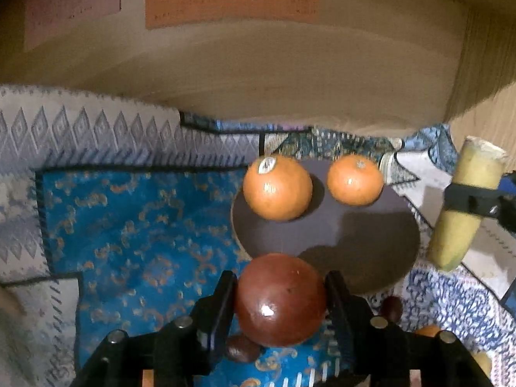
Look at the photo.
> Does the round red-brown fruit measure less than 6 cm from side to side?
Yep.
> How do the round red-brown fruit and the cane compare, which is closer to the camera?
The round red-brown fruit.
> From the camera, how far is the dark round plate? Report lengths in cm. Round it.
24 cm.
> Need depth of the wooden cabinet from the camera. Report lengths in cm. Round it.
27 cm.
